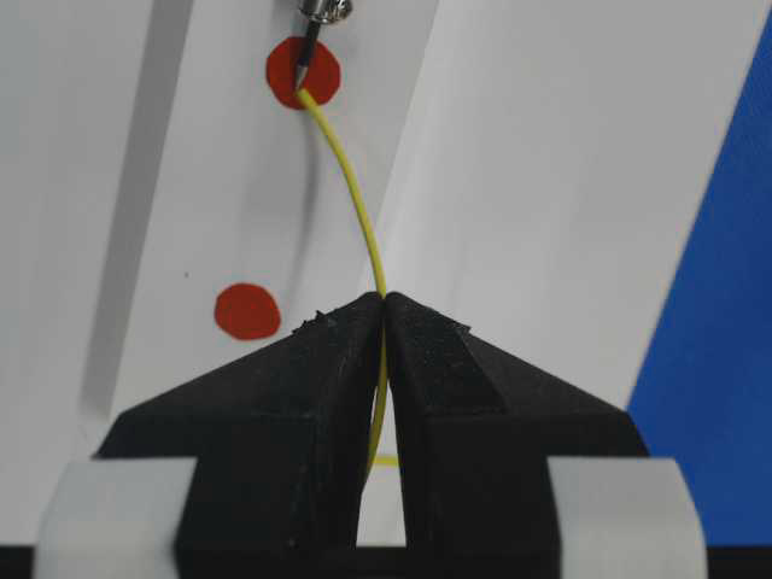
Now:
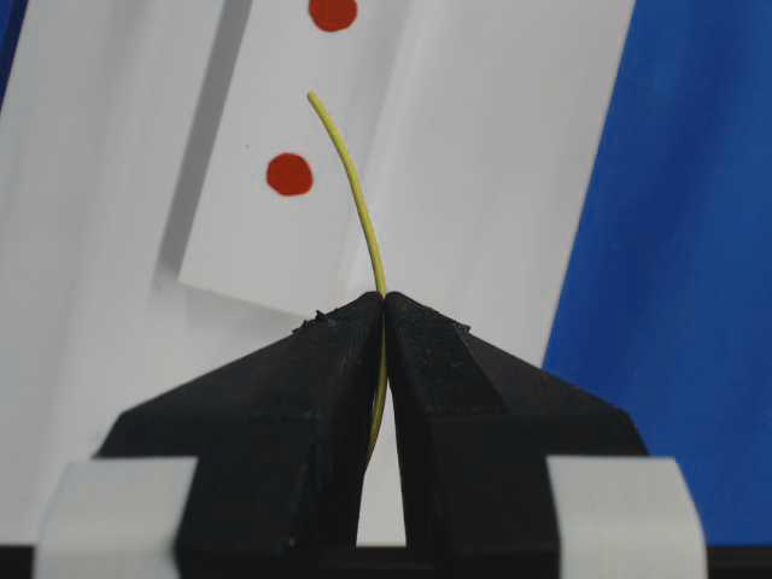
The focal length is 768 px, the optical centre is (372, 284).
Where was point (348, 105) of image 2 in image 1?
[329, 214]
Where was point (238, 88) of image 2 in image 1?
[166, 193]
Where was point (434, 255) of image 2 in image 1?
hidden
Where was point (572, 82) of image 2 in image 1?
[660, 148]
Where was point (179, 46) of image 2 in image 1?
[83, 108]
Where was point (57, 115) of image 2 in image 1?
out of view
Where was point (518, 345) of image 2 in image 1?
hidden
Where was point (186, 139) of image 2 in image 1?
[104, 242]
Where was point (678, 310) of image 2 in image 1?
out of view
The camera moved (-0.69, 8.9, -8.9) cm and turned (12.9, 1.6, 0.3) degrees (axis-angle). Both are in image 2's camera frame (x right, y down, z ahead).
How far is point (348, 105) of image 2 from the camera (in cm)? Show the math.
In image 1: (329, 214)
Lens distortion: small
Corrected for the turn = (329, 214) rotated by (-12.9, -1.6, -0.3) degrees = (307, 388)
Disparity in y = 388 - 105 = 283 px
Pixels from centre = 388 - 284 = 104 px
Depth = (focal length * move down - pixels from centre * move ahead) / disparity = (768 * 8.9 - 104 * (-8.9)) / 283 = (6835.2 - (-925.6)) / 283 = 7760.8 / 283 = 27.4 cm
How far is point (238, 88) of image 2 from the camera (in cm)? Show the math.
In image 1: (166, 193)
Lens distortion: small
Corrected for the turn = (166, 193) rotated by (-12.9, -1.6, -0.3) degrees = (143, 368)
Disparity in y = 368 - 88 = 280 px
Pixels from centre = 368 - 284 = 84 px
Depth = (focal length * move down - pixels from centre * move ahead) / disparity = (768 * 8.9 - 84 * (-8.9)) / 280 = (6835.2 - (-747.6)) / 280 = 7582.8 / 280 = 27.1 cm
